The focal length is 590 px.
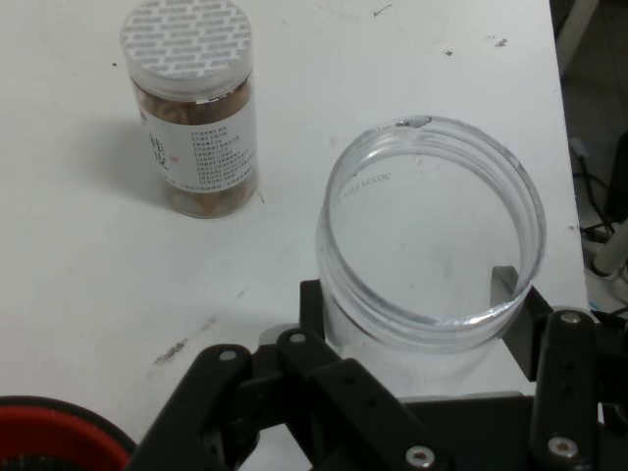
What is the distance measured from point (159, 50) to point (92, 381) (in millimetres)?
175

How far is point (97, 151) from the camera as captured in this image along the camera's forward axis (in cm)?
39.9

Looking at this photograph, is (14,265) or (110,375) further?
(14,265)

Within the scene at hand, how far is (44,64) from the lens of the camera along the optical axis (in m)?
0.439

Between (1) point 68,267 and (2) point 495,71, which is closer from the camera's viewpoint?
(1) point 68,267

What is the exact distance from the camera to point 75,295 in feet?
1.126

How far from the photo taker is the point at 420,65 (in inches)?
18.13

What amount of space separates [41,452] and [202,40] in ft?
0.671

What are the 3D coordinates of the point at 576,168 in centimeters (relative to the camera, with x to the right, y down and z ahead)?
(49.0, -12.6, 112.2)

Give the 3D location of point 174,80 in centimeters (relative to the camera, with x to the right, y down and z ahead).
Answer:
(-6.6, -7.3, 28.0)

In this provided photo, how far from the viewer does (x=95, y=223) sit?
369 millimetres

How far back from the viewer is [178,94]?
0.940ft

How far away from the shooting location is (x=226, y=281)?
353 mm

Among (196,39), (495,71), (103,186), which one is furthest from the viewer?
(495,71)

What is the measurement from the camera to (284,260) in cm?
36.2

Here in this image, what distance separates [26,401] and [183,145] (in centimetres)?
14.4

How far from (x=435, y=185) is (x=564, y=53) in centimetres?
113.7

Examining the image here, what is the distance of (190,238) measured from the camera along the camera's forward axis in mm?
367

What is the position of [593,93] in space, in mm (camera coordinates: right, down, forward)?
(570, -291, 1228)

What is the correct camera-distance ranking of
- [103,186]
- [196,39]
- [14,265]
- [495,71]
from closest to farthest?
[196,39] < [14,265] < [103,186] < [495,71]

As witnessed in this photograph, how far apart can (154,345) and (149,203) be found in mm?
97

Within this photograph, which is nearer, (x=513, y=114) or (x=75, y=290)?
(x=75, y=290)

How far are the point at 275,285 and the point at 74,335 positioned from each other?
4.51 inches
